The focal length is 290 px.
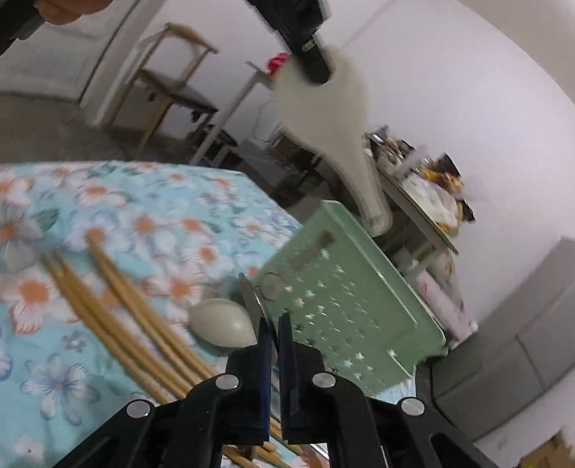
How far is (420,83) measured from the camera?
78.49 inches

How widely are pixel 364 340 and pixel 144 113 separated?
1.747 meters

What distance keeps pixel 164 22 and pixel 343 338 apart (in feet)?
5.303

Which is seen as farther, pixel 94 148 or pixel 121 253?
pixel 94 148

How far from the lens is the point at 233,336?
0.761 ft

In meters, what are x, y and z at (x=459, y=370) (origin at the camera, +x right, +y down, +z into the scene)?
(1.229, 0.921, 1.580)

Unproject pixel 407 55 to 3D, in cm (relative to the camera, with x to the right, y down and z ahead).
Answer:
(107.2, -158.9, 200.8)

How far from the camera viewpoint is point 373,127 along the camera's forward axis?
7.156 ft

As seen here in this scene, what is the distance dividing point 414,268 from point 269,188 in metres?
0.772

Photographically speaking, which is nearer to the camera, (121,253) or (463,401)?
(121,253)

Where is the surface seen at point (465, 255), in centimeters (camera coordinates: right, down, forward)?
(140.8, 14.1, 194.5)

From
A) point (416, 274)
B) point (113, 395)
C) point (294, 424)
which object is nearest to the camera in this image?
point (294, 424)

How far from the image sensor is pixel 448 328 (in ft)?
5.707

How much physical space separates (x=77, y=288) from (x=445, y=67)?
2.737 m

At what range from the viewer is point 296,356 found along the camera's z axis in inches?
3.50

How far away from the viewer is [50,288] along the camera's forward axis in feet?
0.495

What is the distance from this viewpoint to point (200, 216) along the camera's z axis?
1.181 ft

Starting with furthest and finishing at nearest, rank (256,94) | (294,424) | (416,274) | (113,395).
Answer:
(256,94)
(416,274)
(113,395)
(294,424)

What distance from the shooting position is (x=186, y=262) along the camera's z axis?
0.905 feet

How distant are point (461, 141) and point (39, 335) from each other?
8.213ft

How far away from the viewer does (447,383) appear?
156.2 centimetres

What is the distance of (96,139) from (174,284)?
4.517 ft

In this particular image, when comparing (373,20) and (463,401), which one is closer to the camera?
(463,401)
